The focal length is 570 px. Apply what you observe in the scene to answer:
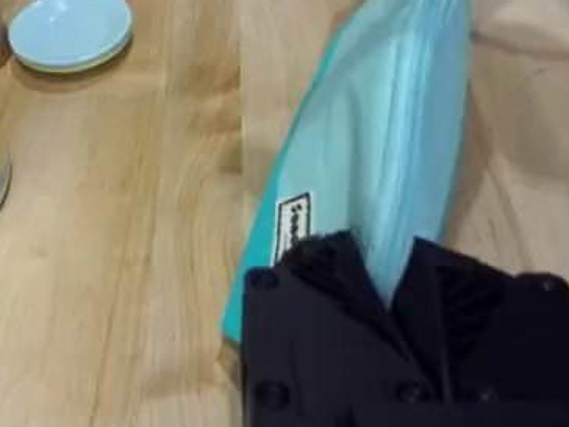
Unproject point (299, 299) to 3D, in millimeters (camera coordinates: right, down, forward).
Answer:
(3, 20, 131)

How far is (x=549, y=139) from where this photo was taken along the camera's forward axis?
0.325 metres

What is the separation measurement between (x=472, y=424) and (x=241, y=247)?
0.194 meters

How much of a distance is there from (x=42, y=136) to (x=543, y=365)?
11.32 inches

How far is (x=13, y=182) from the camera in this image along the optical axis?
30.0cm

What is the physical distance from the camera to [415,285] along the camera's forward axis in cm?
14.8

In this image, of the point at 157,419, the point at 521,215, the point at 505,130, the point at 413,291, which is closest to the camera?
the point at 413,291

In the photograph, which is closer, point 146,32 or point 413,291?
point 413,291

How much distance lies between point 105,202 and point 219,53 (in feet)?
0.423

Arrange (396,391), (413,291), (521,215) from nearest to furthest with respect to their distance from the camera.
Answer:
(396,391) → (413,291) → (521,215)

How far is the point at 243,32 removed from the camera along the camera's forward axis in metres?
0.373

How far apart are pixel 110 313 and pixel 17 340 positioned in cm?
4.3

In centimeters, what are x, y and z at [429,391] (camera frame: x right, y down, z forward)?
(2.6, 3.2, 10.7)

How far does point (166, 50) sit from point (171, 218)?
132 mm

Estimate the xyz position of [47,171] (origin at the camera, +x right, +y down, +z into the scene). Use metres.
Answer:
(-0.131, -0.023, 0.305)

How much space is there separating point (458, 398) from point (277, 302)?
0.042 metres

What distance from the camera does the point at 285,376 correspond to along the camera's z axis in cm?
10.9

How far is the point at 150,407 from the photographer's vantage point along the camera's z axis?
0.236 m

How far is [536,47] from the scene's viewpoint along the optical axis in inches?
14.53

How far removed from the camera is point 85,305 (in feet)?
0.855

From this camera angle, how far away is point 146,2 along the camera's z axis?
391 mm

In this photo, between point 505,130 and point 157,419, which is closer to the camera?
point 157,419
